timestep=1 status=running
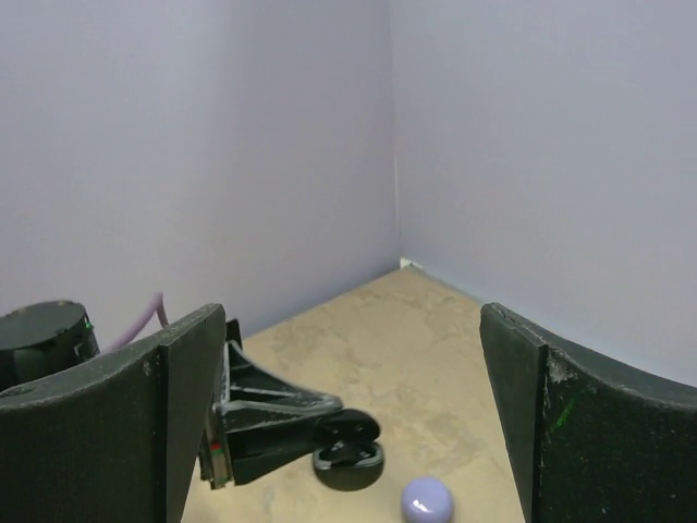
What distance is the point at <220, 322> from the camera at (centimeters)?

I'd estimate 14.4 cm.

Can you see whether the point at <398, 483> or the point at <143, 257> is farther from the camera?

The point at <143, 257>.

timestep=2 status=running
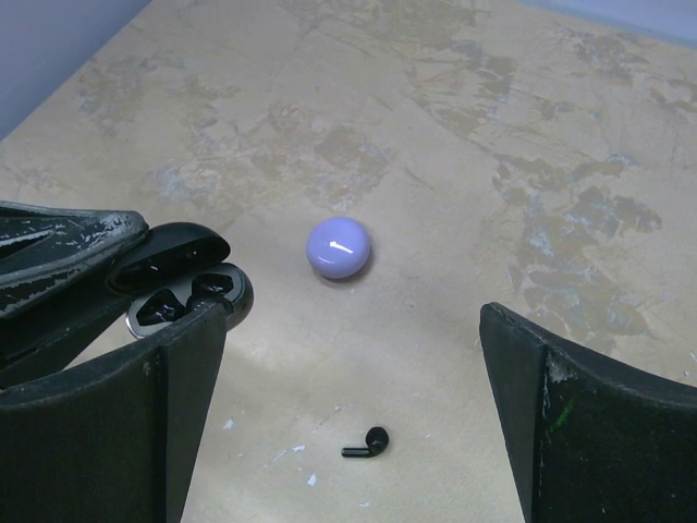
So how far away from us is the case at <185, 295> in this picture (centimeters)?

Maybe 16.8 cm.

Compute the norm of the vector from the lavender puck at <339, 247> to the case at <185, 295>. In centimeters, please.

Roughly 16.7 cm in a straight line.

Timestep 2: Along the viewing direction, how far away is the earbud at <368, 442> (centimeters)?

27.7 cm.

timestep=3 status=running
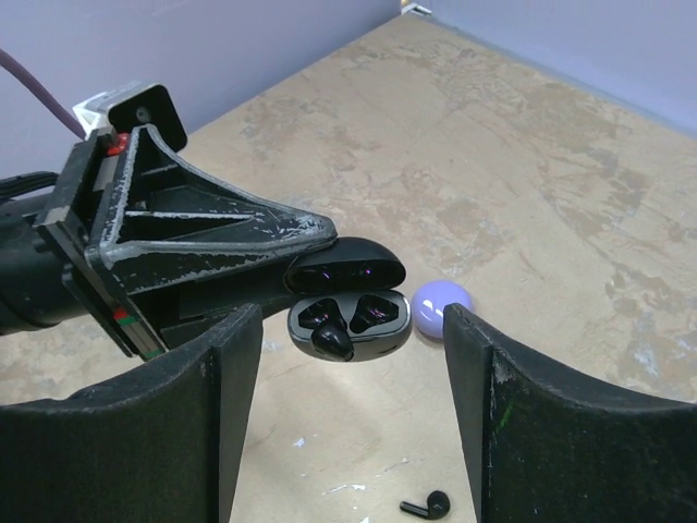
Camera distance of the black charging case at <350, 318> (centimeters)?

16.5 cm or so.

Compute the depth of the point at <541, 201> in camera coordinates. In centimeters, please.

The camera is 41.0 cm from the point at <541, 201>.

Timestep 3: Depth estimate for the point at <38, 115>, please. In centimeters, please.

Its depth is about 47.2 cm.

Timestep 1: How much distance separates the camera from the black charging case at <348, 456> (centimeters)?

Close to 28.2 cm.

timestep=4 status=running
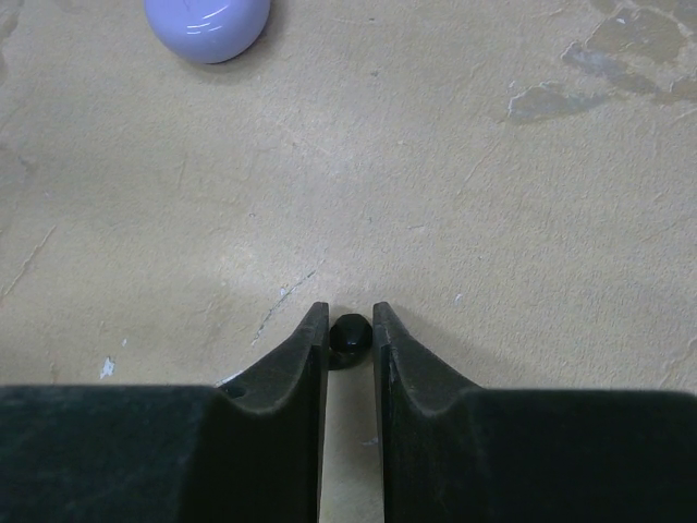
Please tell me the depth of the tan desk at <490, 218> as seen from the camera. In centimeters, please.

15.1 cm from the camera.

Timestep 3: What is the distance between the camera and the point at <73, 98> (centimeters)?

I'd estimate 48.2 cm.

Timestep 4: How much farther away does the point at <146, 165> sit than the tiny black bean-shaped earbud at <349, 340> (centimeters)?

2.9 cm, approximately.

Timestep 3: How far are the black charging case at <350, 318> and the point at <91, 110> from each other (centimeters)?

That's roughly 17.8 cm.

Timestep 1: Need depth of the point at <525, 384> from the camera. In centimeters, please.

About 11.1 cm from the camera.

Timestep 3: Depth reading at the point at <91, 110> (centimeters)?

22.0 cm.

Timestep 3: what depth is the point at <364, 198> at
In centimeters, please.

The depth is 44.6 cm.

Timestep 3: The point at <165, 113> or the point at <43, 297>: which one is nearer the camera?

The point at <43, 297> is closest.

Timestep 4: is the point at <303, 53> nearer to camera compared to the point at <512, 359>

Nope

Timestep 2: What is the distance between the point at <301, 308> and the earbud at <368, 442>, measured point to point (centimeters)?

The distance is about 10.9 cm.

